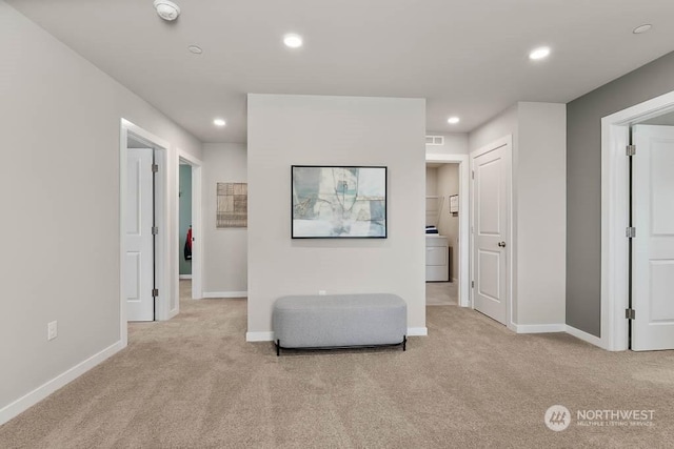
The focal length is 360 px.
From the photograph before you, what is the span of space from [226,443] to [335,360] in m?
1.26

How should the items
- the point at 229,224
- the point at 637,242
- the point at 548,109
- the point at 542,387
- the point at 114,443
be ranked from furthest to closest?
the point at 229,224, the point at 548,109, the point at 637,242, the point at 542,387, the point at 114,443

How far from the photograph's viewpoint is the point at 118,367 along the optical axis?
284cm

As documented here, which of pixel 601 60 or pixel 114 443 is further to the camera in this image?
pixel 601 60

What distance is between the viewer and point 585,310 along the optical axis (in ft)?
11.6

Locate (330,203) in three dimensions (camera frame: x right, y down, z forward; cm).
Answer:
(-7, -21, 351)

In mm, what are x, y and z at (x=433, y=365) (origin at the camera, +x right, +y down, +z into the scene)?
(773, 1132, 2867)

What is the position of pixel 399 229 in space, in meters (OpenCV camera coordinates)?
(0.63, 0.05, 3.61)

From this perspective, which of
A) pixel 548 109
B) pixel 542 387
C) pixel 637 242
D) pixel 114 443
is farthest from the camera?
pixel 548 109

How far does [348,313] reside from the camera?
310 cm

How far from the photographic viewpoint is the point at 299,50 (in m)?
2.65

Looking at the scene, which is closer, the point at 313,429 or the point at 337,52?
the point at 313,429

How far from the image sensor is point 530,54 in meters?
2.71

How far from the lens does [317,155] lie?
3.52 m

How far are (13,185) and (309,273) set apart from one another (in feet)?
7.46

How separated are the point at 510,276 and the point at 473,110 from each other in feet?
6.16

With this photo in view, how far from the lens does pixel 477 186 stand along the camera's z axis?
468 cm

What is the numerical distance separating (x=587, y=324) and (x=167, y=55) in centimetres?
442

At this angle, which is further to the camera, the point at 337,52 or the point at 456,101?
the point at 456,101

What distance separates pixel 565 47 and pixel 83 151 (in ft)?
12.1

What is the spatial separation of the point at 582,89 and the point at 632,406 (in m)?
2.73

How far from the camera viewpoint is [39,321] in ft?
7.55

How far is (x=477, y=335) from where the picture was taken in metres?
3.64
